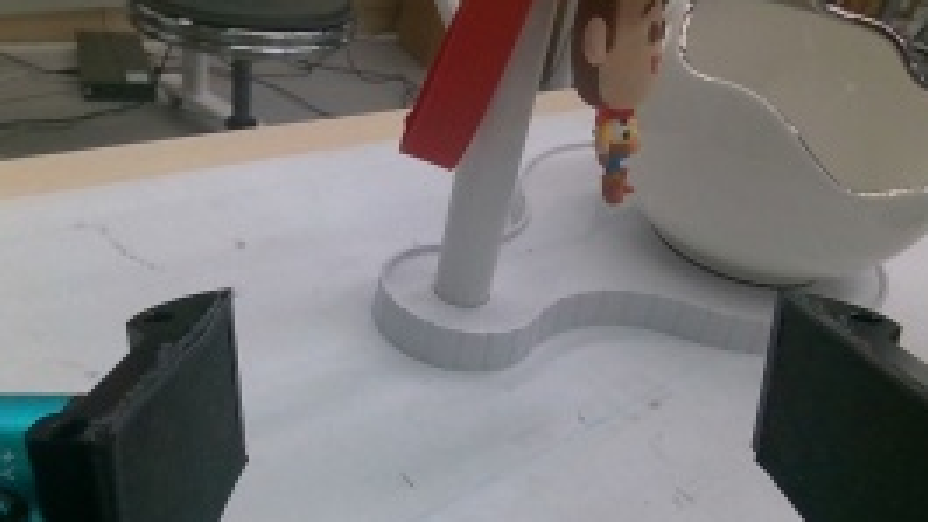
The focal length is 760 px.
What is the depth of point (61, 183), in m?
0.317
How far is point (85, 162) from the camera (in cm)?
33.7
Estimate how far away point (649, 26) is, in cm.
20.1
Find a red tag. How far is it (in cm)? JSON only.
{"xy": [446, 113], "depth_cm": 21.4}
